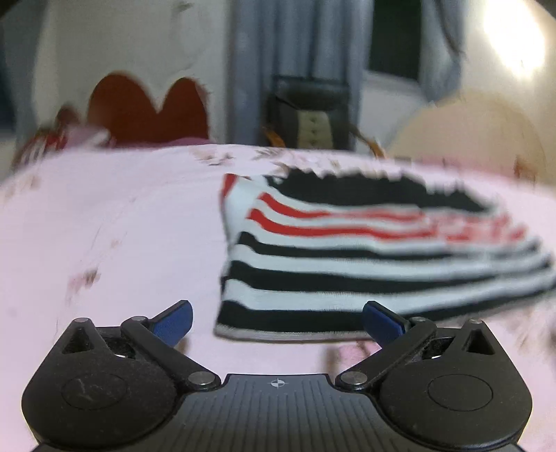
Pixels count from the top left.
Seen from the camera, point [483, 150] lies at a depth of 143.2cm.
The image puts point [182, 328] at a depth of 12.1cm.
Of point [266, 182] and point [466, 92], the shallower in depth is point [266, 182].
